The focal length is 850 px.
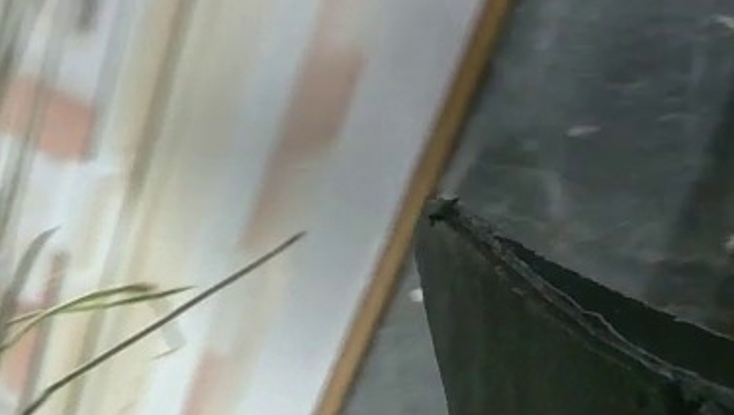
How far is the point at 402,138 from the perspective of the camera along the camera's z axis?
168 mm

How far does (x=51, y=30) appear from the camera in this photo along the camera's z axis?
0.184 metres

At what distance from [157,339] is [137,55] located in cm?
6.8

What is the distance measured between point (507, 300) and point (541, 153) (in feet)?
0.186

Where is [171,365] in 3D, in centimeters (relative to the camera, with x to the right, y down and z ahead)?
(-4.7, 3.7, 20.0)

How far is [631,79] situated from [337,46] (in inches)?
2.07

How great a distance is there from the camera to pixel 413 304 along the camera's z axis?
6.99 inches

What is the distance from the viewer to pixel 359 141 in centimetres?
17.1

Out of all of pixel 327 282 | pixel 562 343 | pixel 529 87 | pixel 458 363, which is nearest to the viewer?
pixel 562 343

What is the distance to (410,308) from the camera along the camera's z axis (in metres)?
0.178

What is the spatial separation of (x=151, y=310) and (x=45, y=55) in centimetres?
6.5

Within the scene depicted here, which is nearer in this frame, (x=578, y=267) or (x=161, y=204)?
(x=578, y=267)

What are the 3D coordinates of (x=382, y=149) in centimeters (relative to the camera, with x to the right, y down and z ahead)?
(0.2, -1.2, 17.0)

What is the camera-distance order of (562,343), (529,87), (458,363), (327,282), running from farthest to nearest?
1. (327,282)
2. (529,87)
3. (458,363)
4. (562,343)

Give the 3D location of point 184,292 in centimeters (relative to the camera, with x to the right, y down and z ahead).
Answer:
(-4.2, 2.0, 19.3)

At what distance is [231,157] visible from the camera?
0.180 m

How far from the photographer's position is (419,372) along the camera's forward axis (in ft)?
0.596

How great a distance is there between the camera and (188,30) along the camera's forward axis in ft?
0.572

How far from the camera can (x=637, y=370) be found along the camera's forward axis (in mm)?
84

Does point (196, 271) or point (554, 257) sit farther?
point (196, 271)

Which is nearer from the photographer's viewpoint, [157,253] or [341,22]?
[341,22]

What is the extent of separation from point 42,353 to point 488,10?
14.0 cm

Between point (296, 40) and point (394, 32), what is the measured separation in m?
0.020
